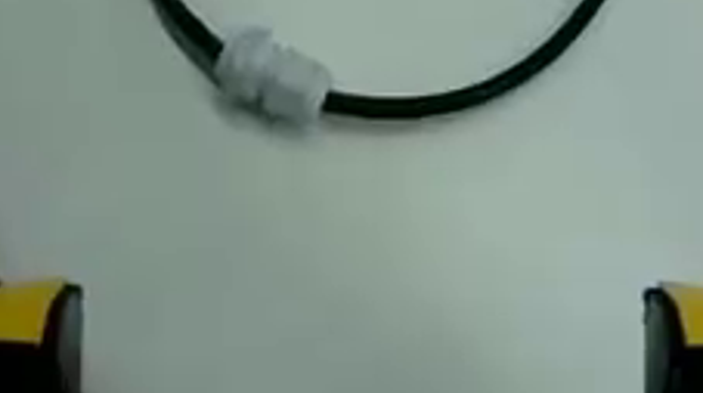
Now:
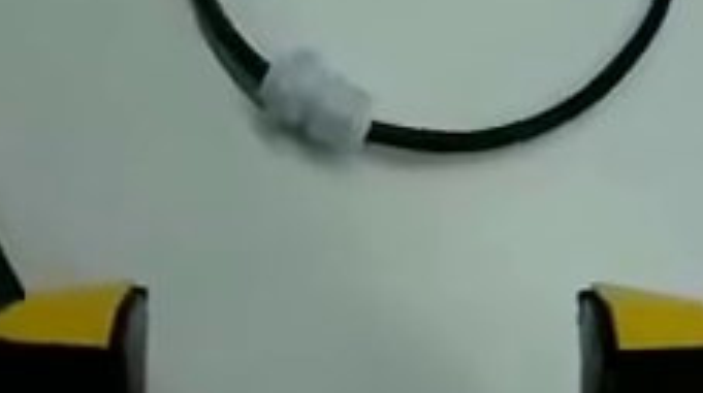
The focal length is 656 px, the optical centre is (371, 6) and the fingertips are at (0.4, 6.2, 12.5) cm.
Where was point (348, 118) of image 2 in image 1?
[303, 90]
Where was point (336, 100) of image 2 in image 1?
[290, 74]
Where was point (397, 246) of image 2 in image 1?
[361, 215]
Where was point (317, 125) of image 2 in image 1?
[273, 99]
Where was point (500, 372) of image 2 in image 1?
[475, 338]
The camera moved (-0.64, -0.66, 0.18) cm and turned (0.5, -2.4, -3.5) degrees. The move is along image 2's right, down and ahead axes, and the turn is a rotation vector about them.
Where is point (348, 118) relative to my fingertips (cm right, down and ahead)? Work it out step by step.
Match in image 1: (303, 90)
Lens distortion: small
Corrected for the turn = (303, 90) rotated by (-0.5, 2.4, 3.5) degrees = (325, 92)
Parallax in y = 92 − 118 = -26 px
Pixels from centre = 92 − 6 = 86 px
Depth = (focal length × move down − pixels from centre × move ahead) ÷ parallax = (656 × (-0.66) − 86 × 0.18) ÷ (-26) = (-432.96 − 15.48) ÷ (-26) = -448.44 ÷ (-26) = 17.2 cm
Right of the camera = (x − centre x) × depth ÷ focal length = (348 − 371) × 17.2 ÷ 656 = -0.6 cm
Down from the camera = (y − centre y) × depth ÷ focal length = (118 − 6) × 17.2 ÷ 656 = 2.9 cm
From the fingertips = (right, down, depth) − fingertips = (-0.6, 2.9, 17.2) − (0.4, 6.2, 12.5) = (-1.0, -3.3, 4.7) cm
Is that point where the fingertips would close? no
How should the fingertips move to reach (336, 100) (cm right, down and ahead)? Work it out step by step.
Match in image 1: (290, 74)
Lens distortion: small
Corrected for the turn = (290, 74) rotated by (-0.5, 2.4, 3.5) degrees = (314, 75)
Parallax in y = 75 − 100 = -25 px
Pixels from centre = 75 − 6 = 69 px
Depth = (focal length × move down − pixels from centre × move ahead) ÷ parallax = (656 × (-0.66) − 69 × 0.18) ÷ (-25) = (-432.96 − 12.42) ÷ (-25) = -445.38 ÷ (-25) = 17.8 cm
Right of the camera = (x − centre x) × depth ÷ focal length = (336 − 371) × 17.8 ÷ 656 = -0.9 cm
Down from the camera = (y − centre y) × depth ÷ focal length = (100 − 6) × 17.8 ÷ 656 = 2.6 cm
From the fingertips = (right, down, depth) − fingertips = (-0.9, 2.6, 17.8) − (0.4, 6.2, 12.5) = (-1.3, -3.6, 5.3) cm
Is that point where the fingertips would close? no
